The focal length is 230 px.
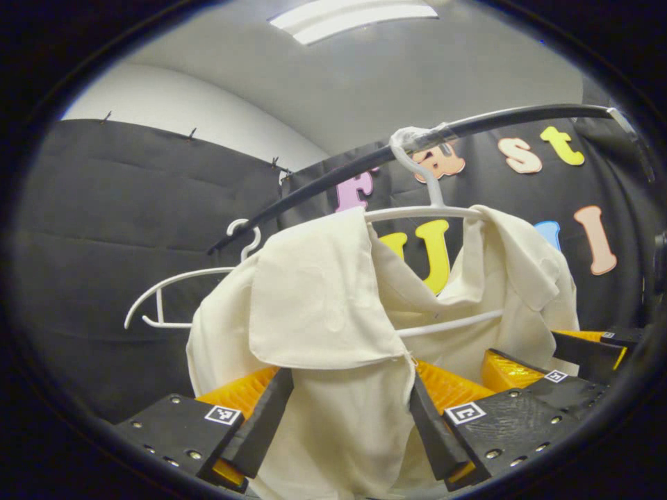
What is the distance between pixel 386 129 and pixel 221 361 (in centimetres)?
285.4

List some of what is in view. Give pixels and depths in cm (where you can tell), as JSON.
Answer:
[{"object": "white hanger", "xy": [427, 208]}, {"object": "black rail", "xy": [490, 121], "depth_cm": 13.5}, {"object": "cream shirt", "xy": [322, 305], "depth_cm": 11.9}]

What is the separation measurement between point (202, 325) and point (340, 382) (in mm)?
104

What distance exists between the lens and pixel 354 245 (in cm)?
13.6

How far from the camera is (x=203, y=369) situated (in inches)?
4.58

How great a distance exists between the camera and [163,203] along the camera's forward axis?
29.64 inches

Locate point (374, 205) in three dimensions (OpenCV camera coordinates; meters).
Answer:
(0.190, -0.237, 0.999)

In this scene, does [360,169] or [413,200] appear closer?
[360,169]

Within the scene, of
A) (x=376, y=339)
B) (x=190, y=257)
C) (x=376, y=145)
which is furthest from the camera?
(x=376, y=145)

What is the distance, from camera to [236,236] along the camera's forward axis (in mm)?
391

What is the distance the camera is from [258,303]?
12.6 centimetres

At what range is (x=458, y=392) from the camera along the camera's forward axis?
0.080 metres

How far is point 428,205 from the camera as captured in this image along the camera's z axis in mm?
829

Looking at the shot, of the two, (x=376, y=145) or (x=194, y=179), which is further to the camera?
(x=376, y=145)

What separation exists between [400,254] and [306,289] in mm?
770

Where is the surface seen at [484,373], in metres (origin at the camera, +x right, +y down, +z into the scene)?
(0.104, 0.097, 0.104)

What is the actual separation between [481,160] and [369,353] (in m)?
0.973

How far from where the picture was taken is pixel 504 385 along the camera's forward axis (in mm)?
71
